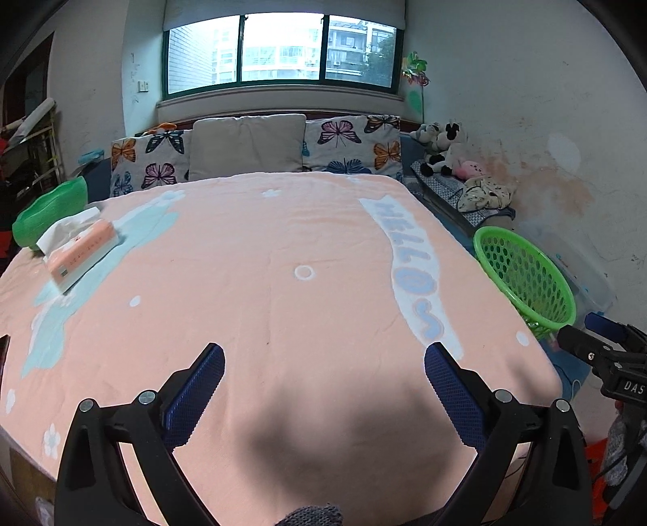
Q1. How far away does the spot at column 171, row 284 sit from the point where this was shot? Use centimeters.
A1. Around 27.9 centimeters.

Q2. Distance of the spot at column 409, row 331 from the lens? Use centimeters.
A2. The spot at column 409, row 331 sits about 24.9 centimeters away.

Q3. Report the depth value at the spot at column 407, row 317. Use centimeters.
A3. Approximately 26.4 centimeters.

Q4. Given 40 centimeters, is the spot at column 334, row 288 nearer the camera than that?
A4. Yes

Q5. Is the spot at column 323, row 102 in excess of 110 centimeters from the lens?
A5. Yes

